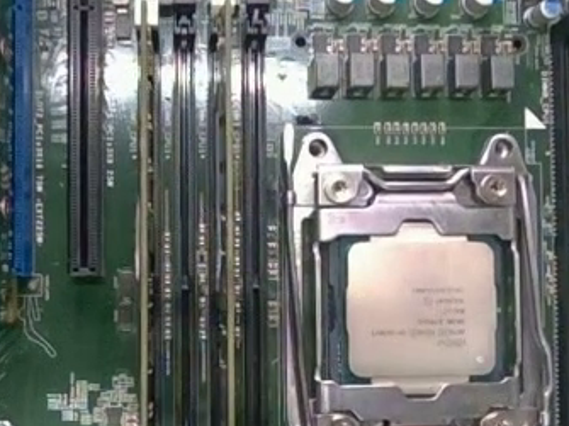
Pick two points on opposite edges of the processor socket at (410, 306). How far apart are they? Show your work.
Actual span ≈ 7.6 cm
Edge pixels: (284, 306), (542, 306)
Span in the image = 542 - 284 = 258 px
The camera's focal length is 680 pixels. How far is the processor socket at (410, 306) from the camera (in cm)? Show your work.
Distance = focal length * actual span / span in the image = 680 * 7.6 / 258 = 20.0 cm
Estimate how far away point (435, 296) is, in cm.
19.2
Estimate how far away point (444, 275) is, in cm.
19.3
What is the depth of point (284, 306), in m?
0.196
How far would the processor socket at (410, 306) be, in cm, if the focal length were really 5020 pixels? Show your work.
Distance = focal length * actual span / span in the image = 5020 * 7.6 / 258 = 147.9 cm
